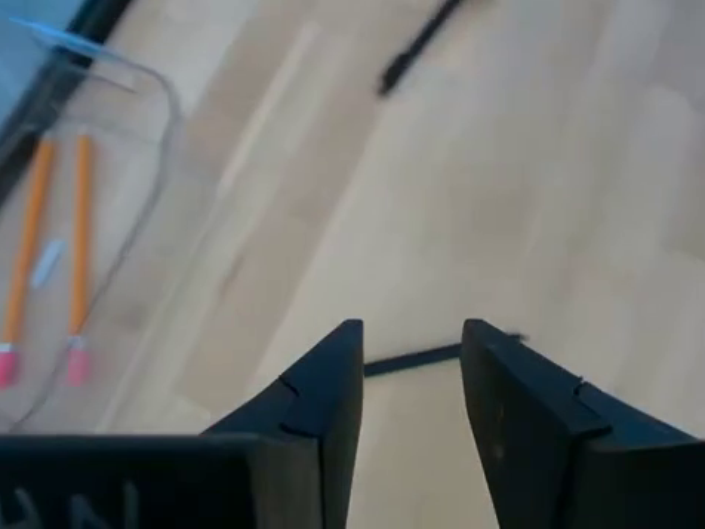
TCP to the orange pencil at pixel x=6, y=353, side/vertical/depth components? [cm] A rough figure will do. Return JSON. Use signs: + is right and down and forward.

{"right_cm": -27, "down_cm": 12, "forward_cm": 20}

